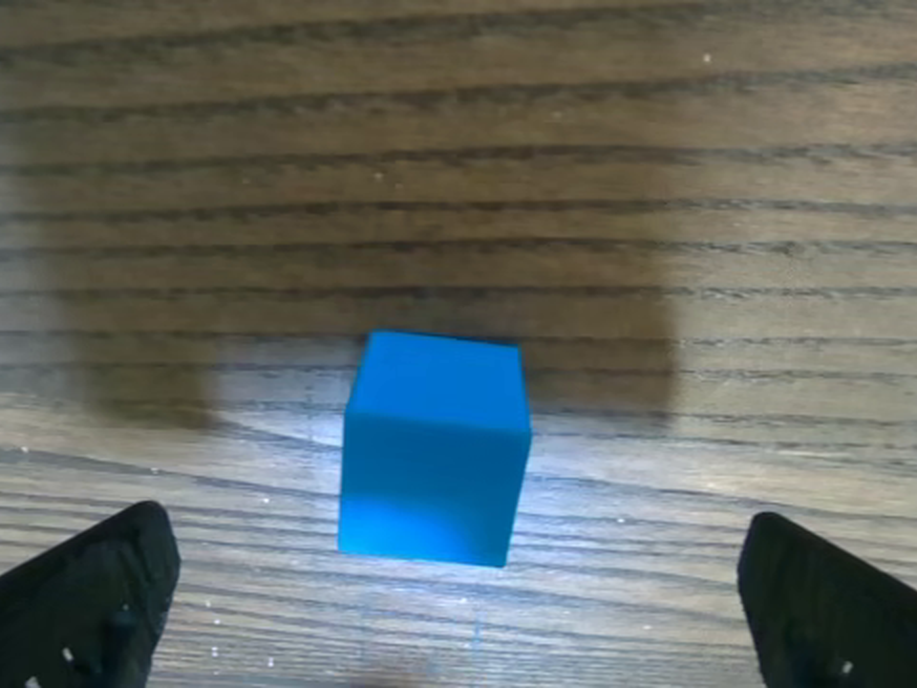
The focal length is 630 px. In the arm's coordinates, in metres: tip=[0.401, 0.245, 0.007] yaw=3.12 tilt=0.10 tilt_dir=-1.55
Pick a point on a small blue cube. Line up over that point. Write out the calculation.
Small blue cube: pixel (438, 432)
Where the gripper would land: (455, 542)
Error right in the picture ≈ -0.002 m
Error up in the picture ≈ 0.023 m
Picture right, in the arm's axes = (cos(yaw), sin(yaw)) = (cos(3.12), sin(3.12)) = (-1.000, 0.022)
Picture up, in the arm's axes = (-sin(yaw), cos(yaw)) = (-0.022, -1.000)
Move = error right × picture right + error up × picture up = -0.002 × (-1.000, 0.022) + 0.023 × (-0.022, -1.000) = (0.001, -0.023) m
New position = tip + move = (0.401, 0.245) + (0.001, -0.023) = (0.402, 0.222) m
Distance to move = √(0.001² + (-0.023)²) = 0.023 m
Lined up to begin with (within 0.02 m)? 0.023 ≥ 0.02, so no
